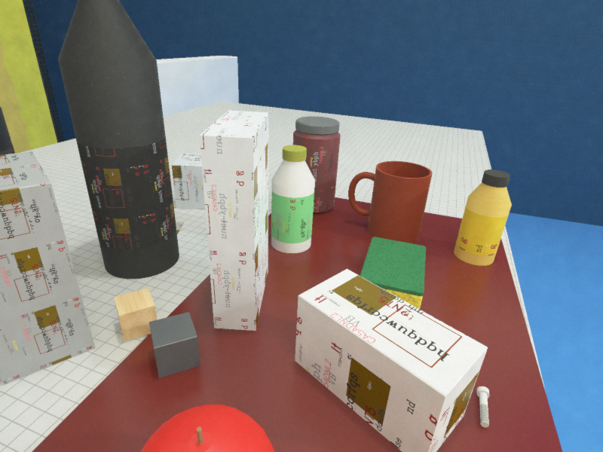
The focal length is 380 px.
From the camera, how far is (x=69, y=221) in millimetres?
566

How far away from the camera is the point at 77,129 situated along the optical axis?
0.376 m

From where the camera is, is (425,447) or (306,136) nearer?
(425,447)

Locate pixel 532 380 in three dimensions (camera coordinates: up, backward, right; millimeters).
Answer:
(-136, -334, 202)

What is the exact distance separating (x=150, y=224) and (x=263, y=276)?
0.457ft

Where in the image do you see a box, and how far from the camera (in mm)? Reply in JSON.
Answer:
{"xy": [237, 215], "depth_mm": 318}

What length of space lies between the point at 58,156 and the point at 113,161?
1.892 feet

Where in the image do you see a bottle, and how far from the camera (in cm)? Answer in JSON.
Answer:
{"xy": [484, 219], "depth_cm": 47.5}

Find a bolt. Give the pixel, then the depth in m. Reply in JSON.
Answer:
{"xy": [483, 405], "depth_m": 0.300}

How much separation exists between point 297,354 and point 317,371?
0.082 feet

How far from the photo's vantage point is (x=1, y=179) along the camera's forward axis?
0.275 m

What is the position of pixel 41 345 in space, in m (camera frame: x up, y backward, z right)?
(-0.098, -0.314, -0.215)

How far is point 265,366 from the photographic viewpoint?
335 millimetres

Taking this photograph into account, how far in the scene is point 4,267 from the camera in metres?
0.276

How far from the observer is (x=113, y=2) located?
0.349 meters

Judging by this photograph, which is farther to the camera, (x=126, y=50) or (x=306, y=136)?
(x=306, y=136)

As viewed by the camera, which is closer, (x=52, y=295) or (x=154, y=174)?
(x=52, y=295)

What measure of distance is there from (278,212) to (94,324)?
0.778ft

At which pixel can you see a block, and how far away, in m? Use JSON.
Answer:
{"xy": [175, 344], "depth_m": 0.311}

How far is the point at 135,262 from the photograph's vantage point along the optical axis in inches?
17.11

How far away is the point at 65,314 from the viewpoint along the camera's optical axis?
317 millimetres
